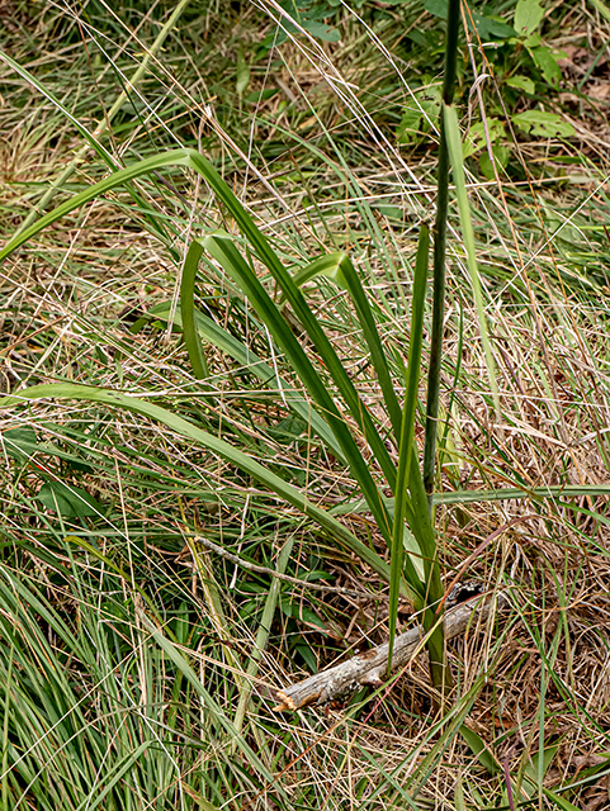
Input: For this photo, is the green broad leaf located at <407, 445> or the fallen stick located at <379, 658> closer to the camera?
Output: green broad leaf
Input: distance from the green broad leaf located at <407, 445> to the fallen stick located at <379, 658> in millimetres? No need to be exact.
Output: 284
